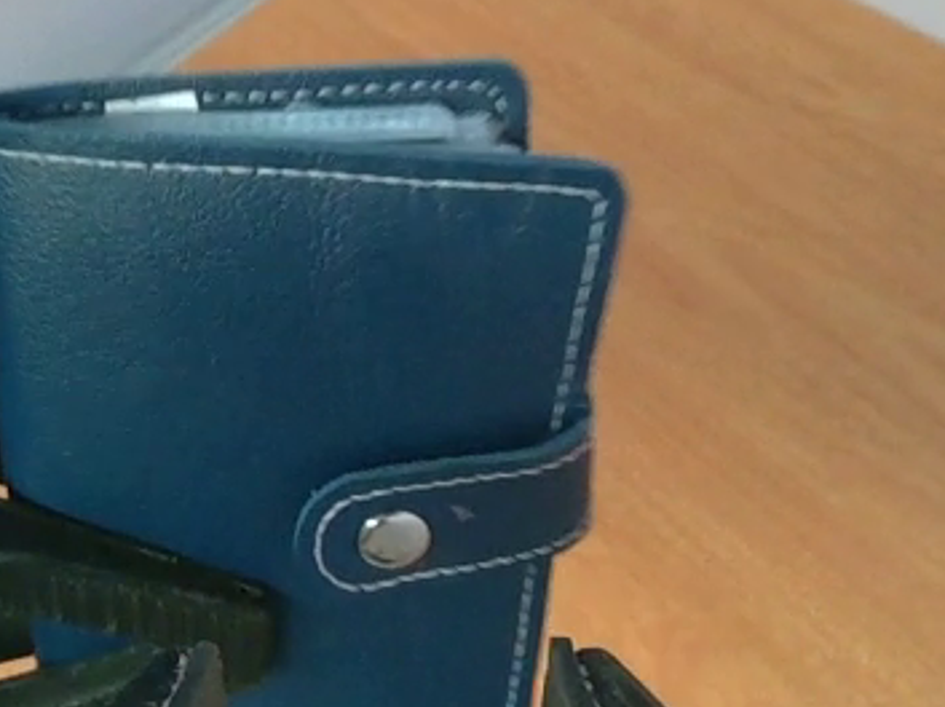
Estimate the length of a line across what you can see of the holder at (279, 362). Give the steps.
True span: about 7.8 cm
Opposite edges: (0, 445), (591, 417)
Span in pixels = sqrt((591 - 0)^2 + (445 - 417)^2) = 592 px
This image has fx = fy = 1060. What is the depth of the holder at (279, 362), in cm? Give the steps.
Depth = focal length * true span / span in pixels = 1060 * 7.8 / 592 = 14.0 cm
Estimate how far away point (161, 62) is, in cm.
68.3
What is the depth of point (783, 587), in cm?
44.1
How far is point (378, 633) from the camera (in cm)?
15.1
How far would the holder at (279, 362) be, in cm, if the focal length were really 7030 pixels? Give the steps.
Depth = focal length * true span / span in pixels = 7030 * 7.8 / 592 = 92.6 cm
